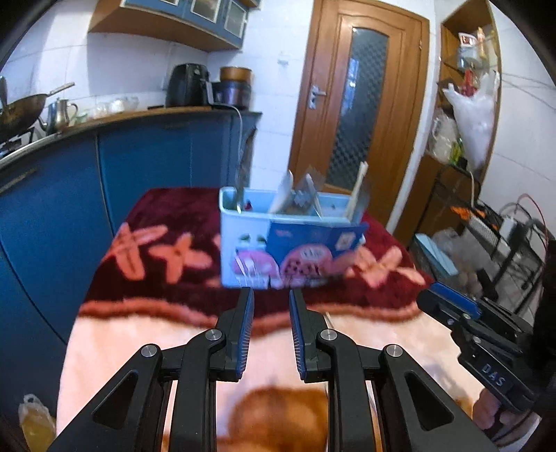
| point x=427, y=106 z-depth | 0.988 m |
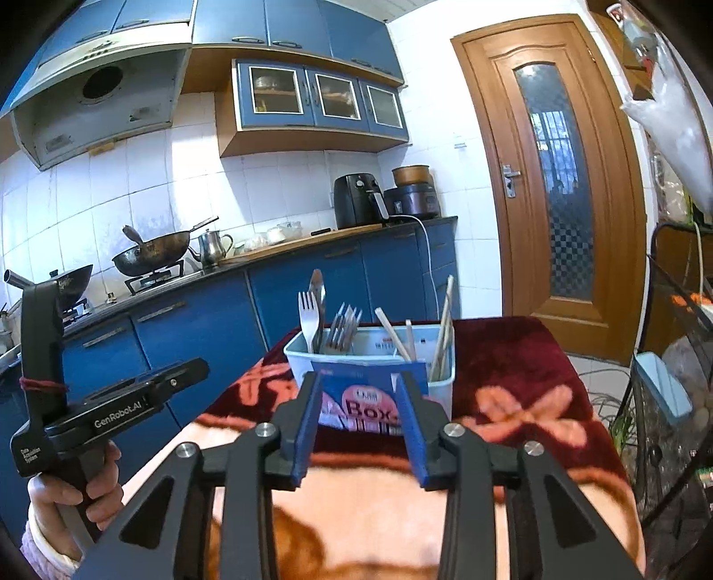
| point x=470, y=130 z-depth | 1.200 m |
